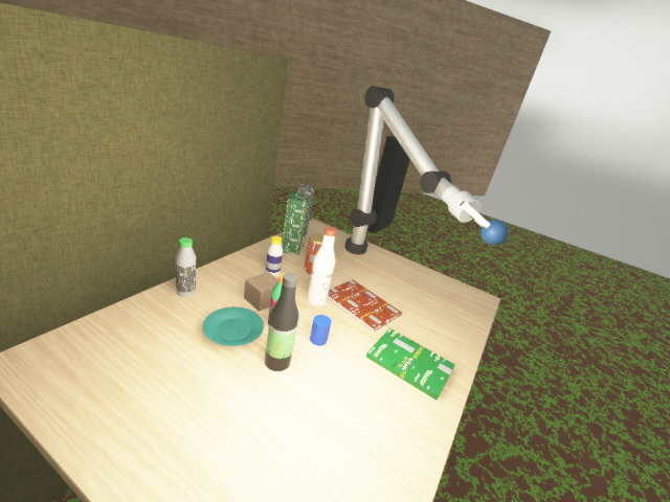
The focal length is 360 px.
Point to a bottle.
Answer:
(322,270)

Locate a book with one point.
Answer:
(411, 363)

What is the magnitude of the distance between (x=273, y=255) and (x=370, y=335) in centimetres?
36.9

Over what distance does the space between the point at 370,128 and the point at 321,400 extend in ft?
2.819

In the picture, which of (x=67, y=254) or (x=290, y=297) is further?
(x=67, y=254)

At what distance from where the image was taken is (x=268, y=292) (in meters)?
0.940

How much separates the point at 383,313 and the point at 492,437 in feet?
4.305

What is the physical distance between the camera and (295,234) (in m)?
1.219

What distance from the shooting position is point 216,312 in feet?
2.922

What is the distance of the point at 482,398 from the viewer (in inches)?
81.04

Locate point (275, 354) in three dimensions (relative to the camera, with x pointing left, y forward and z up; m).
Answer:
(0.126, 0.757, -0.219)

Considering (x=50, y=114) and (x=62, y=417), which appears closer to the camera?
(x=62, y=417)

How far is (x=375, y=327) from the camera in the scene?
96.4cm

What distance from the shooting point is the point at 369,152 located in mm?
1209

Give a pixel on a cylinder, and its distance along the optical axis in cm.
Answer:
[320, 329], 85.2 cm

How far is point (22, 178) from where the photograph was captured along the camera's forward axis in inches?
32.23

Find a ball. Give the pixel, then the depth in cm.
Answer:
(494,232), 89.7 cm

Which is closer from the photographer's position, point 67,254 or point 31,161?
point 31,161

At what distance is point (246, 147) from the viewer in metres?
1.392

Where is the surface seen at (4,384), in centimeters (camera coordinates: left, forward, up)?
(59.4, 64.0, -24.0)

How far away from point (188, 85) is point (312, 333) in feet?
2.729
